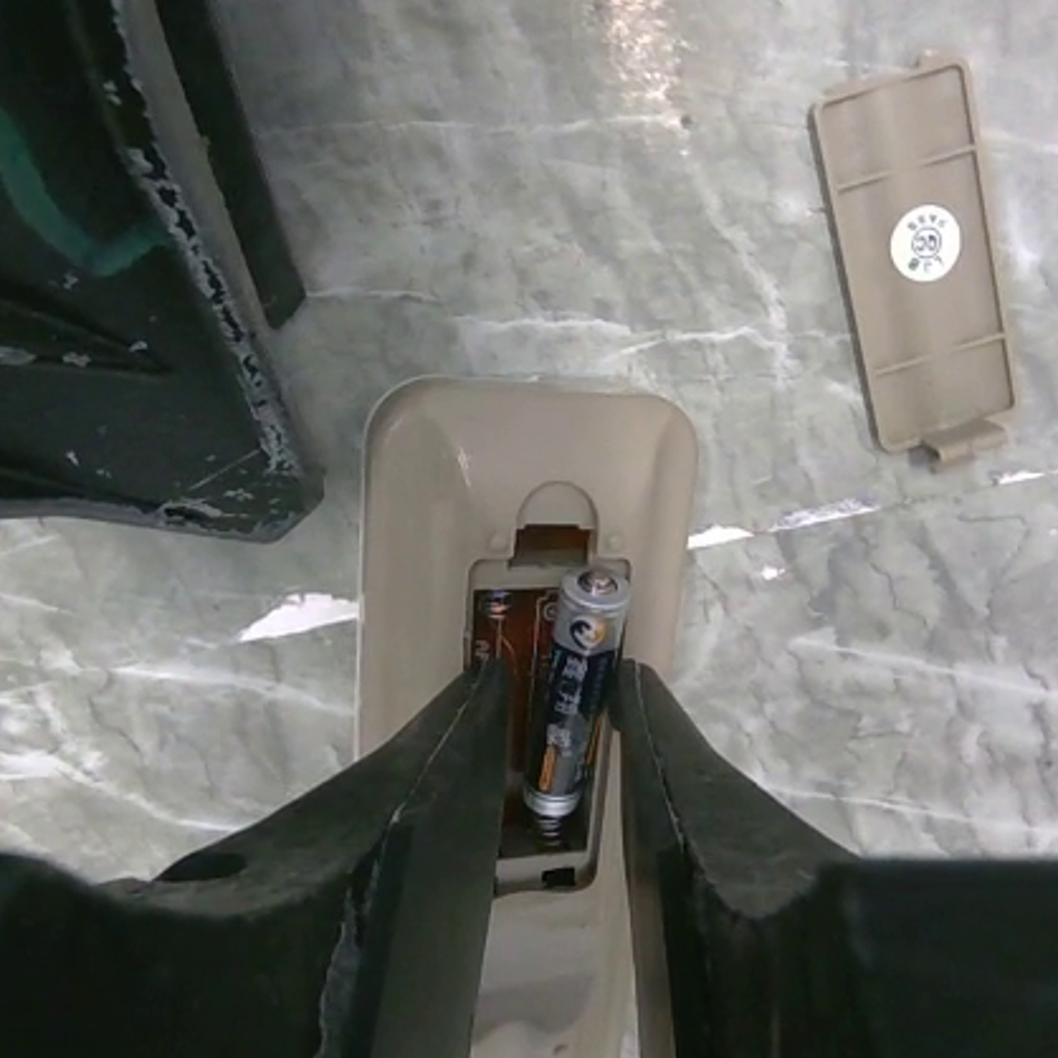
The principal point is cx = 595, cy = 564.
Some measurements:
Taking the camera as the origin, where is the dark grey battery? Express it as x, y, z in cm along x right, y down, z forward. [0.0, 0.5, 14.1]
